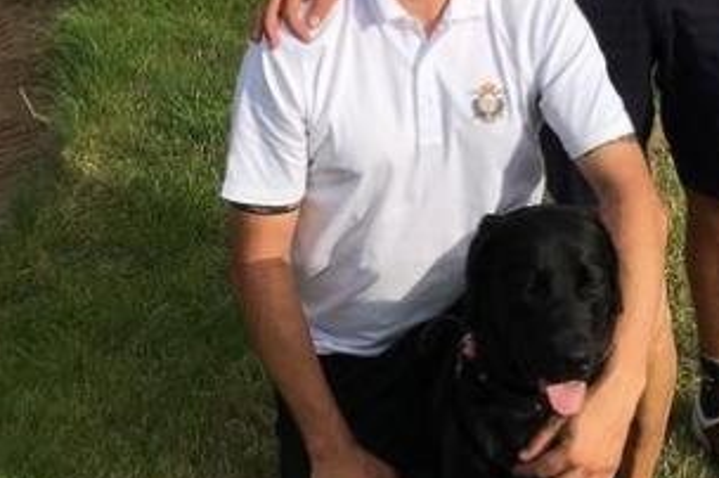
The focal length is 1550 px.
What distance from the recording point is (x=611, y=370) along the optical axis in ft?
8.81

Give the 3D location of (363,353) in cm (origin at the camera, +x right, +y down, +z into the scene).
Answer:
(1, 23, 316)

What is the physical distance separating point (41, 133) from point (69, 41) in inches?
18.6

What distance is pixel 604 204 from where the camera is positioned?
283 cm

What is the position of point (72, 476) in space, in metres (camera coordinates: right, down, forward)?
(-0.66, 0.55, 3.57)

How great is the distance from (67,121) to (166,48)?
557mm

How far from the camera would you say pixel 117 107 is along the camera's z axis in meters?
5.19

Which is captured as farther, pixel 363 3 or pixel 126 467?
pixel 126 467

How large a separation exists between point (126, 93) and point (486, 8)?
8.57 ft

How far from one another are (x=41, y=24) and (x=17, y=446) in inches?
112

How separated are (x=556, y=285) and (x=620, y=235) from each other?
0.33 metres

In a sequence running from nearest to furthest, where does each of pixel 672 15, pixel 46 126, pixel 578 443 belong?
pixel 578 443, pixel 672 15, pixel 46 126

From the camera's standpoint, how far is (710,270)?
3409mm

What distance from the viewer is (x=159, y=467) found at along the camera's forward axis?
11.8ft

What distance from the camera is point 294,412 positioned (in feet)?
9.62

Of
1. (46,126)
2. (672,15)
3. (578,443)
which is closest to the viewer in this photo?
(578,443)

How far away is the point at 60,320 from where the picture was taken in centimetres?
417

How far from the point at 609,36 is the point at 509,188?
1.34 feet

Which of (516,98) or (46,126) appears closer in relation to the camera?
(516,98)

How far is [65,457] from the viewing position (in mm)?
3623

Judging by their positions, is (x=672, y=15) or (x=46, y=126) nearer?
(x=672, y=15)

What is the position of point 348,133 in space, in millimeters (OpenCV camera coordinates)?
(-19, -191, 2834)

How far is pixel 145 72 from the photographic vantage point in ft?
17.7
